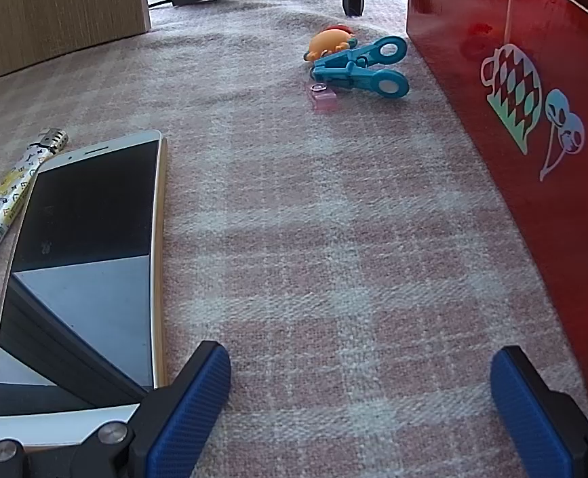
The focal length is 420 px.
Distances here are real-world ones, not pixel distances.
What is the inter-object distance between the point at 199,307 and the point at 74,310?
0.05 meters

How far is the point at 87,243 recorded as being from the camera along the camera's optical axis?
0.15 m

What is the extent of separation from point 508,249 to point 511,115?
0.170 ft

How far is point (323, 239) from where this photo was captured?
15.2cm

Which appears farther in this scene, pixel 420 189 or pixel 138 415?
pixel 420 189

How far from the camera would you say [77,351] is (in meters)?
0.12

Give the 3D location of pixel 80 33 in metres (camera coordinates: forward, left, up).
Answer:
(0.286, 0.187, 0.168)

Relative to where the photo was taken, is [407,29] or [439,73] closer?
[439,73]

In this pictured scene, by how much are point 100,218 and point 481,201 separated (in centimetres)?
15.6

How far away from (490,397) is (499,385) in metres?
0.01

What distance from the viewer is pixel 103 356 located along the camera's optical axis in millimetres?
119

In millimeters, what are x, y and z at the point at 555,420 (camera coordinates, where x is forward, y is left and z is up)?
(70, -54, -40)

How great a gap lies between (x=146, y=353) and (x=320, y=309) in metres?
0.06

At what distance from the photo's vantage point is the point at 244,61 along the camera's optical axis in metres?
0.24

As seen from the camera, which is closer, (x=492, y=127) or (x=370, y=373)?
(x=370, y=373)

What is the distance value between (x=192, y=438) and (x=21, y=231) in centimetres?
12.9

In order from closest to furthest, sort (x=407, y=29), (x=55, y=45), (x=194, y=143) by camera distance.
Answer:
(x=194, y=143)
(x=407, y=29)
(x=55, y=45)

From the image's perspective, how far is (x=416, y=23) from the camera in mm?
231

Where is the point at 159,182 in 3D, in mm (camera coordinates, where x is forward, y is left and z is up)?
(167, 57, 23)

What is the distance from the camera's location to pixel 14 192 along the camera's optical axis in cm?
17.4

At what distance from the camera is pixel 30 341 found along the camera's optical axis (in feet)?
0.41

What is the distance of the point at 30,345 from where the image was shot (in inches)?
4.85

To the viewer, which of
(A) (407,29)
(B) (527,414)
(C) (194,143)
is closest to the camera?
(B) (527,414)
